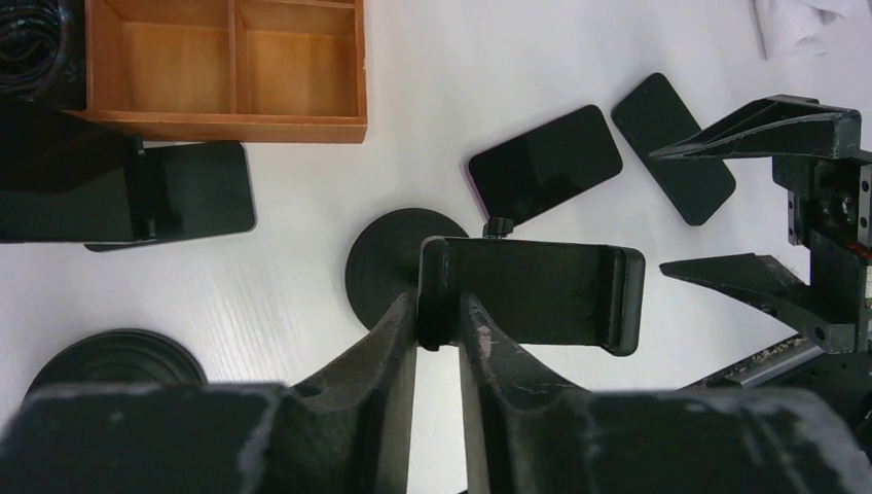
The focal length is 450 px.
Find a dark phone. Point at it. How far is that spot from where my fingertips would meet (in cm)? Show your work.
Where the fingertips would meet: pixel (437, 303), depth ~ 14.9 cm
Dark phone: pixel (558, 160), depth ~ 39.8 cm
Forward = object depth - fingertip depth = 39.8 - 14.9 = 24.9 cm
Right of the fingertips ~ 10.6 cm
Down from the fingertips ~ -9.8 cm
Distance = sqrt(forward**2 + right**2 + down**2) = sqrt(24.9**2 + 10.6**2 + (-9.8)**2) = 28.8 cm
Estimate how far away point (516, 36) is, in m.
0.400
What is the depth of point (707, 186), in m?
0.438
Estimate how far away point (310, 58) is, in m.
0.353
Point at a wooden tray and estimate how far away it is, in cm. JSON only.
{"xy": [213, 69], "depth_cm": 33.6}
